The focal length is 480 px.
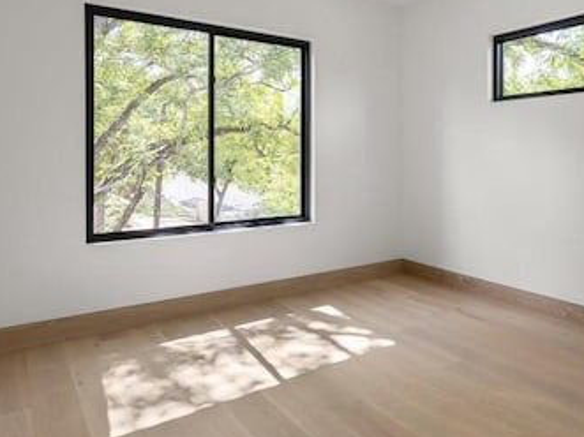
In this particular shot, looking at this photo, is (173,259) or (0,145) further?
(173,259)

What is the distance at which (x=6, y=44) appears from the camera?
3.11 metres

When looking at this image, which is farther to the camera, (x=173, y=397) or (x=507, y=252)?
(x=507, y=252)

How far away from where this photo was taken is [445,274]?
4.39 metres

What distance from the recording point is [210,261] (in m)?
3.91

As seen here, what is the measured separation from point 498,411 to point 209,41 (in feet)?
10.6

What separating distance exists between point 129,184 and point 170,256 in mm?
620

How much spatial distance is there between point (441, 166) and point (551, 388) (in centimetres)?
236

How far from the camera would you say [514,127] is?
11.9 ft

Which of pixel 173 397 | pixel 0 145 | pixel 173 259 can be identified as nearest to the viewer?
pixel 173 397

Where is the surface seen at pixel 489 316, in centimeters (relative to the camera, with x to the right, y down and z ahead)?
(149, 72, 352)

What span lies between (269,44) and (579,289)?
3.15m

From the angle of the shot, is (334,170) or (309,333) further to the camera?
(334,170)

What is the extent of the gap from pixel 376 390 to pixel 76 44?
9.29 feet

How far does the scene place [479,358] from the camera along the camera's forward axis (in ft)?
9.26

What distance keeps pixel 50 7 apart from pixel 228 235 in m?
1.97

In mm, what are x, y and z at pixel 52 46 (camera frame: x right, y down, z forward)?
(-1507, -1119, 3222)

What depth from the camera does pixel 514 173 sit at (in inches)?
144

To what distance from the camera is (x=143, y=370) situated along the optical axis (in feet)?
9.62

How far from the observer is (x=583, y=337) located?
9.99 ft

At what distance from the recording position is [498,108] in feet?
12.3

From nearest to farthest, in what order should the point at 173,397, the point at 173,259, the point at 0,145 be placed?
the point at 173,397 → the point at 0,145 → the point at 173,259

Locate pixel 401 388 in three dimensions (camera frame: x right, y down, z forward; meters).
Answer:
(0.58, 0.86, 2.54)
